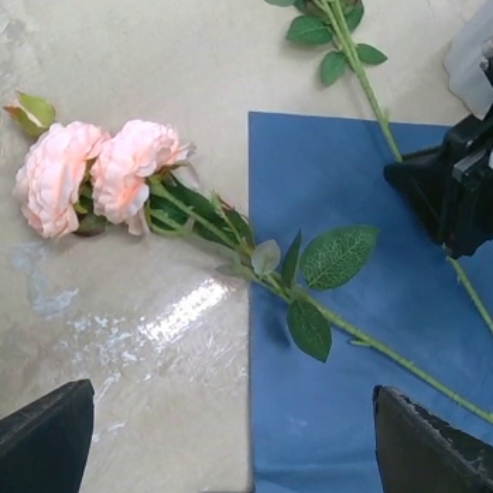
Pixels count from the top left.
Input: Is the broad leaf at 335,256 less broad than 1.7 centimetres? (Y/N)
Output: N.
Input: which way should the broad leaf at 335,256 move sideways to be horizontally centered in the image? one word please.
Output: left
